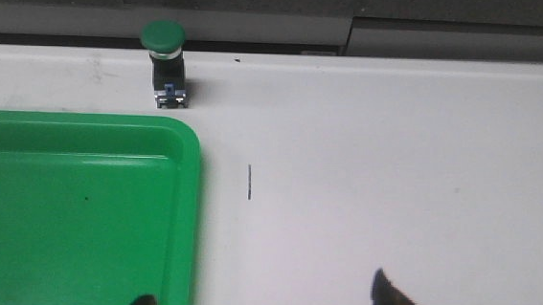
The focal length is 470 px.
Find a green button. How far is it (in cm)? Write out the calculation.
Location: (162, 36)
Endpoints: (141, 36), (185, 36)
Apparent size = 185 - 141 = 44 px
True size: about 3.7 cm
Distance = focal length * true size / apparent size = 470 * 3.7 / 44 = 39.5 cm
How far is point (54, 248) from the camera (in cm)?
37.1
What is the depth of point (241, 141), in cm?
44.3
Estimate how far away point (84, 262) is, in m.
0.366
